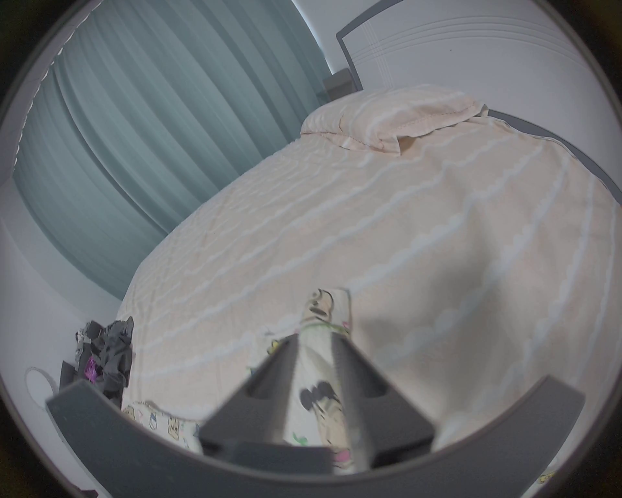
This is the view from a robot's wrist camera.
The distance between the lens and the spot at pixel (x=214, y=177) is 41.6 inches.
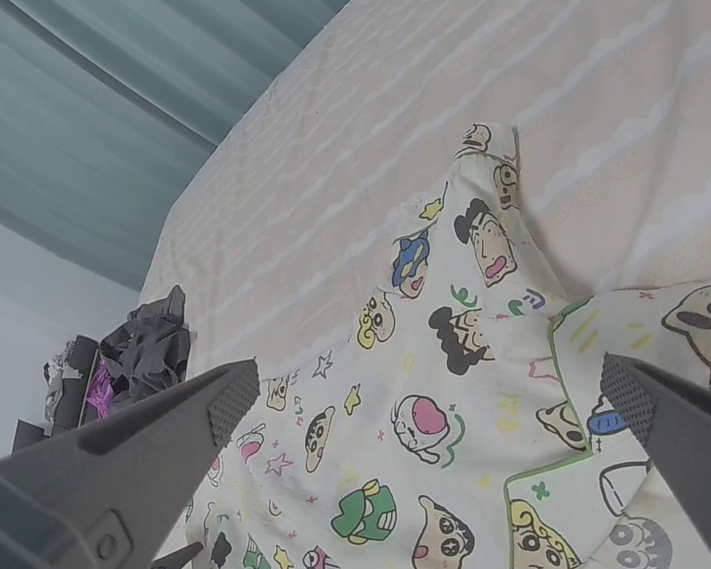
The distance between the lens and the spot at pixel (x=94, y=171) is 66.9 inches.
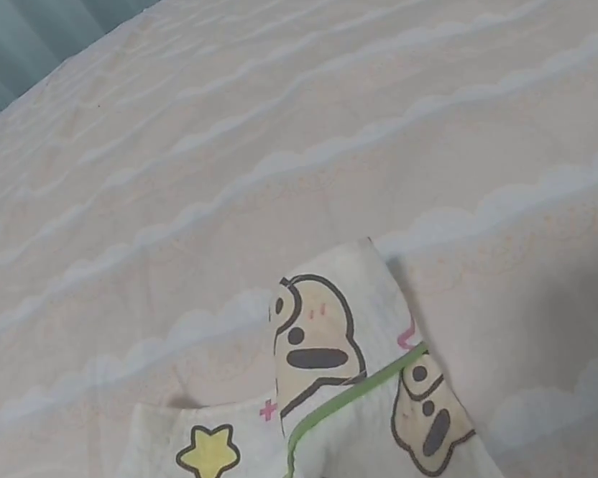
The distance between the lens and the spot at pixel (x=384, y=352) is 3.9 inches.
